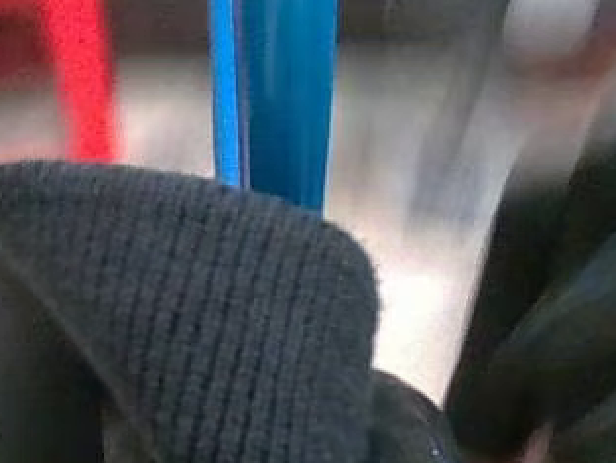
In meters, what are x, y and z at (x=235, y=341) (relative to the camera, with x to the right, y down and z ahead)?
(-0.005, 0.008, 0.059)

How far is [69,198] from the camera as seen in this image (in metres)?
0.061

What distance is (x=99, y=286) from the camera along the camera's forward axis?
2.30 inches

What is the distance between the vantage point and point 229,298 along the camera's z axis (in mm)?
60

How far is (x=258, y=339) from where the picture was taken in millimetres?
59

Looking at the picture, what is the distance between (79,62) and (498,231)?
54.8 cm

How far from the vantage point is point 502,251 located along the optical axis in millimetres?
683

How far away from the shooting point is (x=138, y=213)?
6.1cm

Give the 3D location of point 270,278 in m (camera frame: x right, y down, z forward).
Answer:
(-0.003, 0.004, 0.061)

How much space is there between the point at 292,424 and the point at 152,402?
0.034 ft

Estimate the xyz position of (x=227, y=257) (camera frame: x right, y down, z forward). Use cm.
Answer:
(-0.6, 0.2, 6.1)

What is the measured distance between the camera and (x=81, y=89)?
984 mm

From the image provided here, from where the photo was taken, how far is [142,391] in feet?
0.188

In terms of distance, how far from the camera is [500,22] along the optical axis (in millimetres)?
1121
